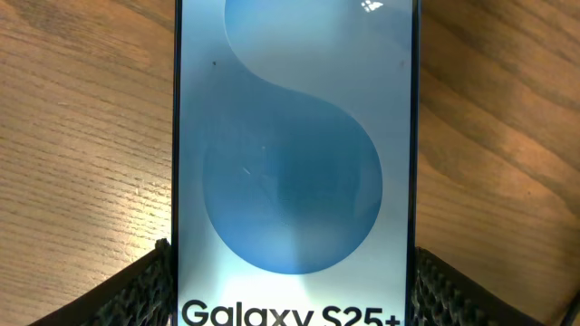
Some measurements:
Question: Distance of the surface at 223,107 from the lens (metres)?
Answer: 0.079m

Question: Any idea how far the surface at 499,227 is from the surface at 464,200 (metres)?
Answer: 0.028m

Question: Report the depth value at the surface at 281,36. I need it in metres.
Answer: 0.078m

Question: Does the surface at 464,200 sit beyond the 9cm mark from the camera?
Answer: yes

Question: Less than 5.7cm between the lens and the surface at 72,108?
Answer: no

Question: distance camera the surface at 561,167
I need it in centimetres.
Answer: 14.4cm

